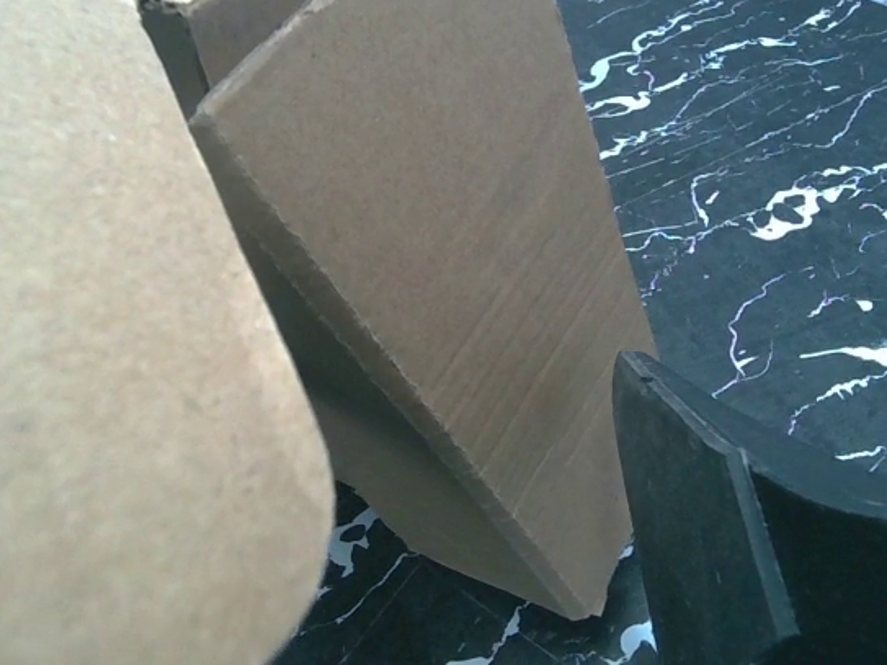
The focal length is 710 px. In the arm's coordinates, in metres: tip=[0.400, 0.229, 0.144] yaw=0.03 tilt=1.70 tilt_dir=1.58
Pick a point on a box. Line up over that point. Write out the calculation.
Box: pixel (389, 124)
Where the gripper would land: (432, 363)
Gap right in the image ~ 0.004 m
Gap up in the image ~ 0.002 m
Image right, in the arm's axes = (cos(yaw), sin(yaw)) = (cos(0.03), sin(0.03)) = (1.000, 0.030)
Image up, in the arm's axes = (-sin(yaw), cos(yaw)) = (-0.030, 1.000)
Move = gap right * image right + gap up * image up = 0.004 * (1.000, 0.030) + 0.002 * (-0.030, 1.000) = (0.004, 0.002) m
Target = tip + move = (0.400, 0.229) + (0.004, 0.002) = (0.404, 0.231) m
Length of the move = sqrt(0.004**2 + 0.002**2) = 0.004 m
Lined up before moving (within 0.02 m)? 0.004 < 0.02, so yes
